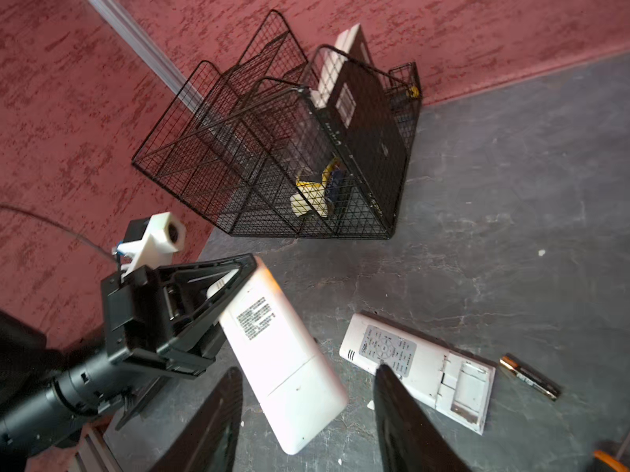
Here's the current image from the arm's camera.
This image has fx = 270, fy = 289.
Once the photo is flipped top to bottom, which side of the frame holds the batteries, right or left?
Right
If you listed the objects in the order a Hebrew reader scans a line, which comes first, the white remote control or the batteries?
The batteries
